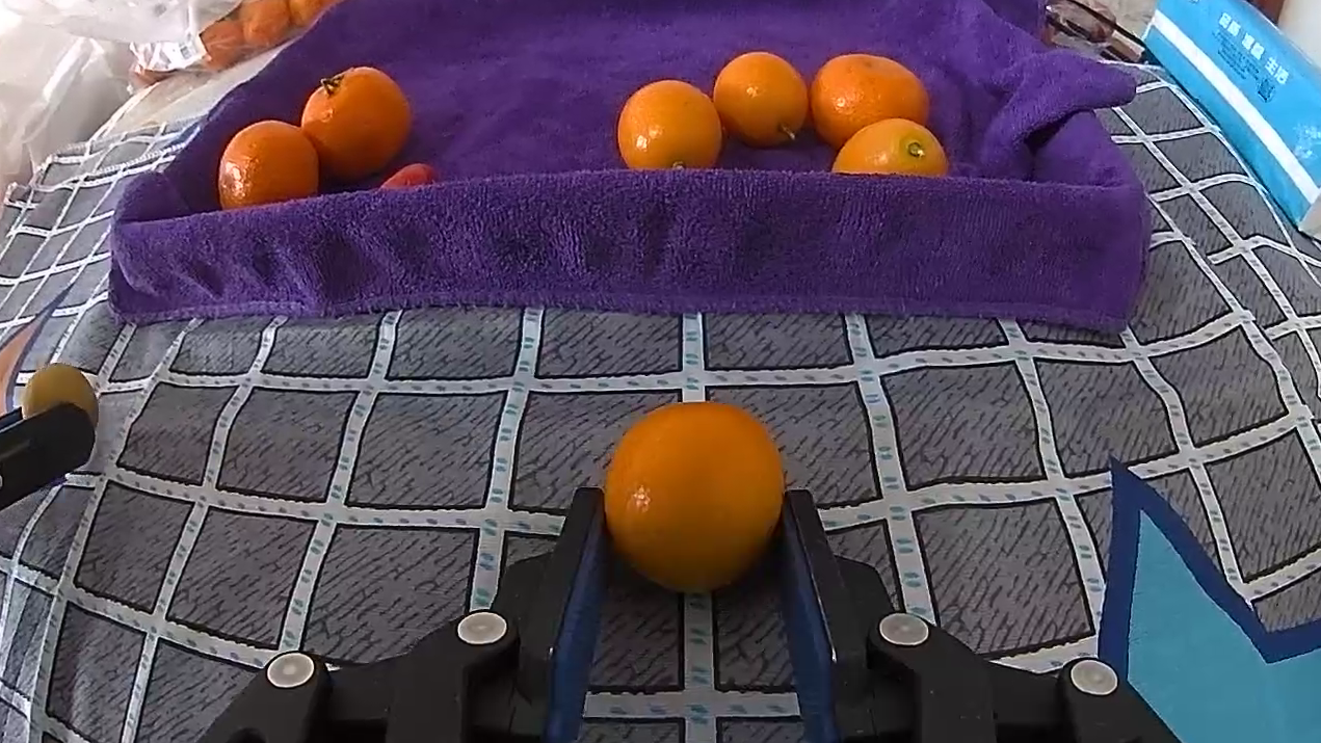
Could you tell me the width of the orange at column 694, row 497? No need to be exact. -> 31 mm
